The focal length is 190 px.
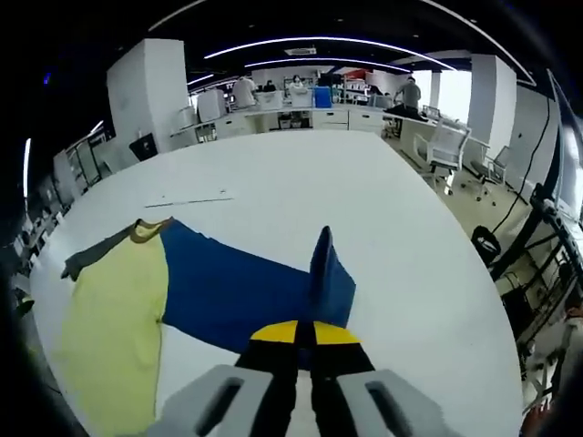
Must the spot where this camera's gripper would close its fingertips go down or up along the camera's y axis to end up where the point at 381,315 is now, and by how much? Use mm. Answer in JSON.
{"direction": "down", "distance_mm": 35}

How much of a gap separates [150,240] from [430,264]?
47.6cm

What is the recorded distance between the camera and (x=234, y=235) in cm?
29.2

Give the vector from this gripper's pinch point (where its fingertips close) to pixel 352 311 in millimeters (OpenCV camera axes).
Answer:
(44, 30, 63)

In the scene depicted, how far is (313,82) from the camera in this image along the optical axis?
4457 millimetres

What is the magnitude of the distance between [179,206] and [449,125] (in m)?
2.42

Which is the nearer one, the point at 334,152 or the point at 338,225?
the point at 338,225

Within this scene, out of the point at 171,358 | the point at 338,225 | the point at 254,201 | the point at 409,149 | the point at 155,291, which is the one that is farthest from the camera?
the point at 409,149

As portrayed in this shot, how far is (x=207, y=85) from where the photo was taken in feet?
13.37

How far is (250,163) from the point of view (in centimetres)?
52.2

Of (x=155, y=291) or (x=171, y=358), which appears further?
(x=155, y=291)

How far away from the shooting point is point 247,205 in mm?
356

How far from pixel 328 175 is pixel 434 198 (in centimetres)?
25.6

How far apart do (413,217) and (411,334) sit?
218 millimetres

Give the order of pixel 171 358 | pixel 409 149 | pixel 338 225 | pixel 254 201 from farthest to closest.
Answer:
pixel 409 149
pixel 254 201
pixel 338 225
pixel 171 358

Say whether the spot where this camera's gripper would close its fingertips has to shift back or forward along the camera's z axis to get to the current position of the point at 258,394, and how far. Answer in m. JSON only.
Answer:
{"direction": "back", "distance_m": 0.084}

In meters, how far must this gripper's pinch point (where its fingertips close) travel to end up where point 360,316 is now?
0.09

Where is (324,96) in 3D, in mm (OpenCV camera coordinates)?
(264, -1584, 1798)

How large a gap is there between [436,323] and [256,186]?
413mm

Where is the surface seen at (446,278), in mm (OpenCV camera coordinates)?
(201, 63, 206)

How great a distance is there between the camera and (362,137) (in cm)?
70.9

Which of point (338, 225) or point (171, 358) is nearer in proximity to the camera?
point (171, 358)

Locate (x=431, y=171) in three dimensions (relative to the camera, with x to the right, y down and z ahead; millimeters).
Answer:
(1587, -754, 1883)

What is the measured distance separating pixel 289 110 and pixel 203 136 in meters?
2.16

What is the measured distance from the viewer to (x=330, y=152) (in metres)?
0.56

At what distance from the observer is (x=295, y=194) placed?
0.37m

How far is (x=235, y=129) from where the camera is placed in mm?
1950
